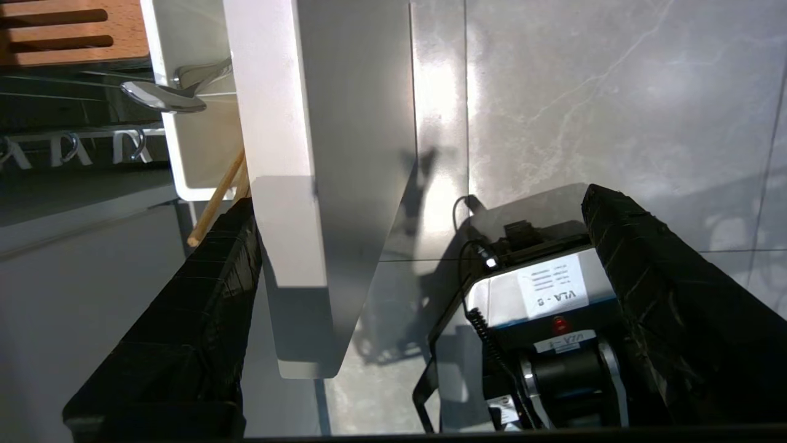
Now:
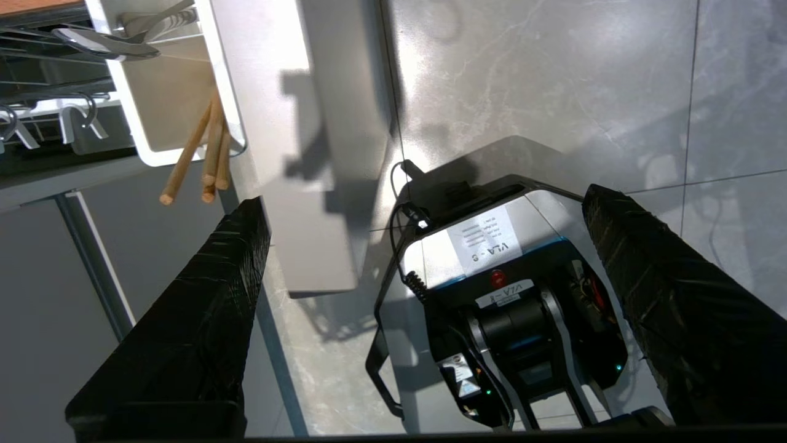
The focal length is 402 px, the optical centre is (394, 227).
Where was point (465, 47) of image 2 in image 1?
[544, 93]
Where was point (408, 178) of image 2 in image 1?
[470, 213]
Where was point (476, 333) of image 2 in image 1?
[528, 377]
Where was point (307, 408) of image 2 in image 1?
[336, 428]
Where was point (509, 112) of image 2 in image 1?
[579, 160]
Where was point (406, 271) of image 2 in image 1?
[469, 306]
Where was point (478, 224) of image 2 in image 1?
[548, 270]
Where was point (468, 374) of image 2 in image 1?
[514, 417]
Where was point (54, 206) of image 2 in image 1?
[169, 212]
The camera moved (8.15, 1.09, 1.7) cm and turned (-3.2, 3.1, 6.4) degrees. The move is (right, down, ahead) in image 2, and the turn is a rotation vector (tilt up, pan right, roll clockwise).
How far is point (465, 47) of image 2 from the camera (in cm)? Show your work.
In image 1: (544, 93)
Lens distortion: small
Corrected for the turn = (544, 93) rotated by (3.2, -3.1, -6.4) degrees = (506, 55)
Shift in x = 506 - 465 = 41 px
Pixels from centre = 506 - 394 = 112 px
Depth = (focal length * move right - pixels from centre * move ahead) / shift = (402 * 8.15 - 112 * 1.7) / 41 = (3276.3 - 190.4) / 41 = 3085.9 / 41 = 75.3 cm
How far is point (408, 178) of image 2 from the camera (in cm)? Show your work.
In image 1: (470, 213)
Lens distortion: small
Corrected for the turn = (470, 213) rotated by (3.2, -3.1, -6.4) degrees = (445, 184)
Shift in x = 445 - 408 = 37 px
Pixels from centre = 445 - 394 = 51 px
Depth = (focal length * move right - pixels from centre * move ahead) / shift = (402 * 8.15 - 51 * 1.7) / 37 = (3276.3 - 86.7) / 37 = 3189.6 / 37 = 86.2 cm
